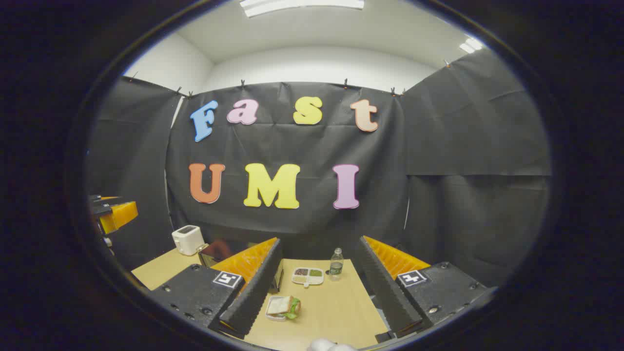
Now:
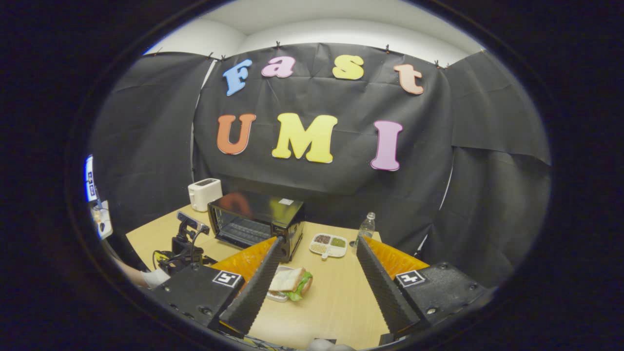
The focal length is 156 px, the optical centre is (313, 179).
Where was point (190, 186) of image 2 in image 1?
[174, 233]
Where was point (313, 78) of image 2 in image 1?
[276, 125]
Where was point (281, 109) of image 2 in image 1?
[247, 159]
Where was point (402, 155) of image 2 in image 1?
[361, 193]
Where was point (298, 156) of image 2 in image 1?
[268, 204]
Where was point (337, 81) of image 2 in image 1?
[297, 127]
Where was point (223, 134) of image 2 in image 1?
[195, 182]
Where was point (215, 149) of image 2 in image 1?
[190, 197]
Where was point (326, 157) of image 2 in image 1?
[293, 204]
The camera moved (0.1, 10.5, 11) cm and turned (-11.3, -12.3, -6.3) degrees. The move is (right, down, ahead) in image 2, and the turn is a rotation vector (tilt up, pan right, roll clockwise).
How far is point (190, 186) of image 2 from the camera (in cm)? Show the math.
Same point in image 1: (174, 233)
Lens distortion: too large to triangulate
Estimated depth ~ 71.9 cm
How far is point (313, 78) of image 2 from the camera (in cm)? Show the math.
Same point in image 1: (276, 125)
Lens distortion: too large to triangulate
Estimated depth ~ 74.5 cm
